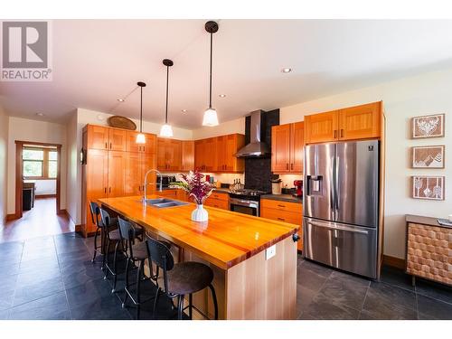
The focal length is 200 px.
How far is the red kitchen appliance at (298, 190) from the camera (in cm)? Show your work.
Endpoints: (298, 179), (298, 197)
Actual size: about 32.5 cm
Size in the image = 197 - 179 = 18 px
Distance = focal length * actual size / size in the image = 200 * 32.5 / 18 = 361.1 cm
